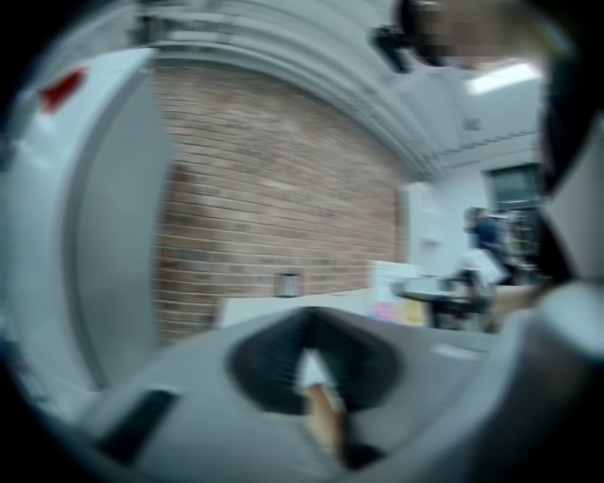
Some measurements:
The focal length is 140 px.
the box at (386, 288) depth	195 mm
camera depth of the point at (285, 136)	894 mm
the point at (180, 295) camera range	584 mm
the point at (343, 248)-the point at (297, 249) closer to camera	the point at (297, 249)
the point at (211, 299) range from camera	664 mm
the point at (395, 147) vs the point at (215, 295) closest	the point at (215, 295)
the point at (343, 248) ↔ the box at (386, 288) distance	925 mm
